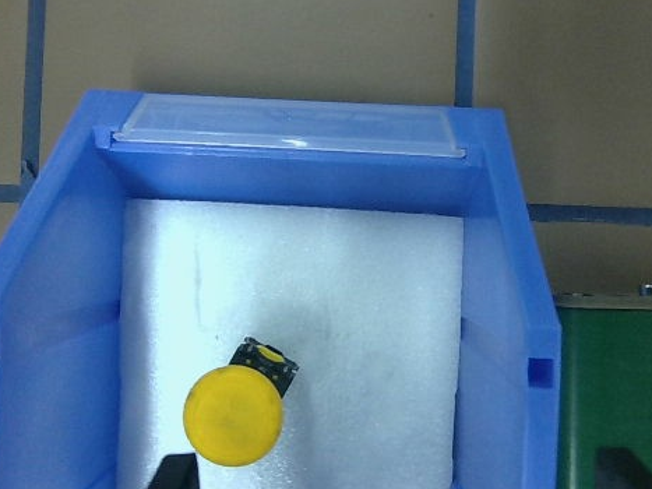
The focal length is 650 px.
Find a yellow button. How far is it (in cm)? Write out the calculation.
Location: (233, 407)
Opposite edges: (232, 365), (232, 465)
Span in pixels = 465 - 365 = 100 px
Physical span: about 3.8 cm
Distance from the camera = focal length * physical span / span in pixels = 650 * 3.8 / 100 = 24.7 cm
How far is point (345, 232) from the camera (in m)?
0.330
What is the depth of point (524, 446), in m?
0.221
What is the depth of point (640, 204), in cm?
36.0
